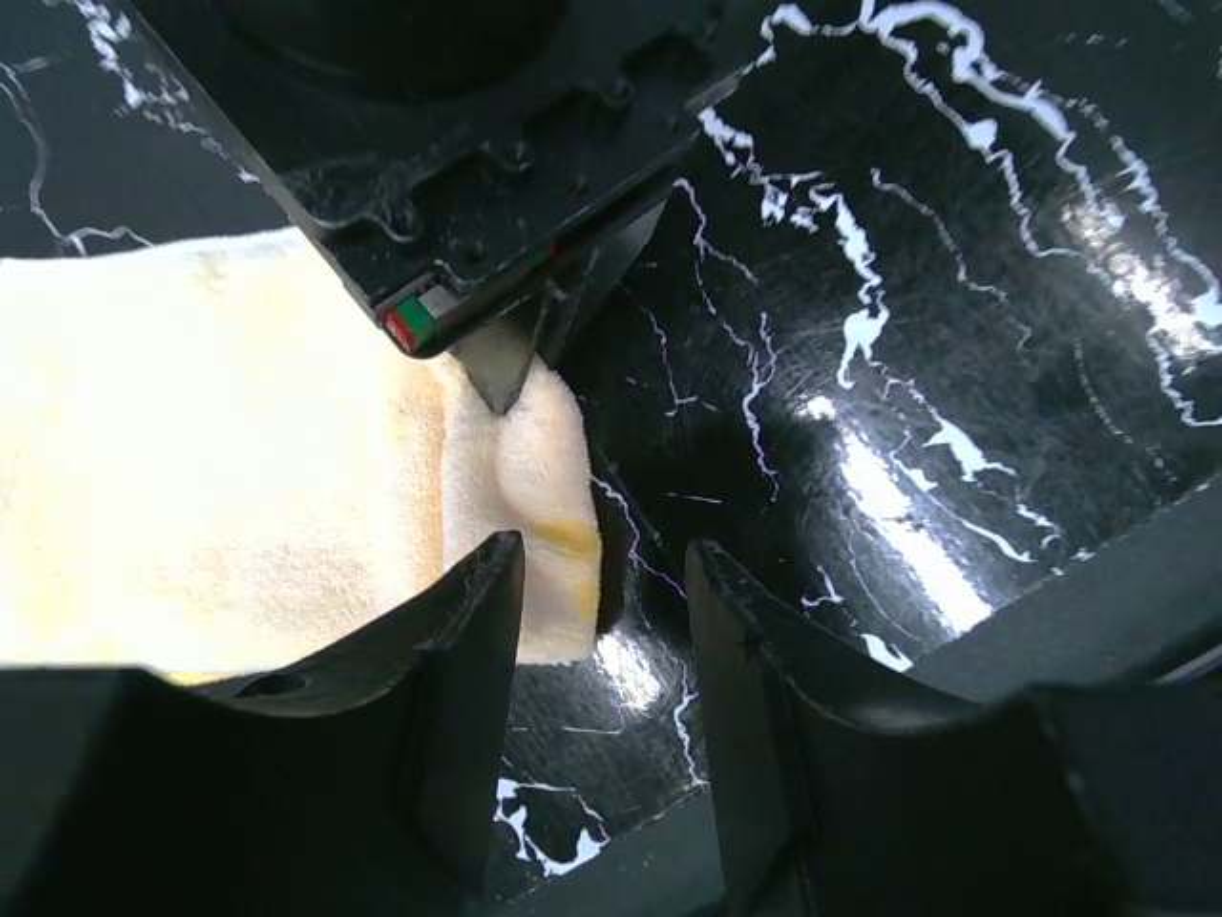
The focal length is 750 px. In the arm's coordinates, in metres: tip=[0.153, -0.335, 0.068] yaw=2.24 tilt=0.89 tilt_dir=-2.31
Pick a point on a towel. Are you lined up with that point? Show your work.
Towel: pixel (235, 476)
Where the gripper would land, going straight down: (648, 537)
Gap right in the picture ≈ -0.118 m
Gap up in the picture ≈ 0.015 m
Picture right, in the arm's axes = (cos(yaw), sin(yaw)) = (cos(2.24), sin(2.24)) = (-0.620, 0.784)
Picture up, in the arm's axes = (-sin(yaw), cos(yaw)) = (-0.784, -0.620)
Move = gap right × picture right + gap up × picture up = -0.118 × (-0.620, 0.784) + 0.015 × (-0.784, -0.620) = (0.061, -0.102) m
New position = tip + move = (0.153, -0.335) + (0.061, -0.102) = (0.214, -0.437) m
Length of the move = √(0.061² + (-0.102)²) = 0.119 m
Lined up (within 0.02 m)? 0.119 ≥ 0.02, so no
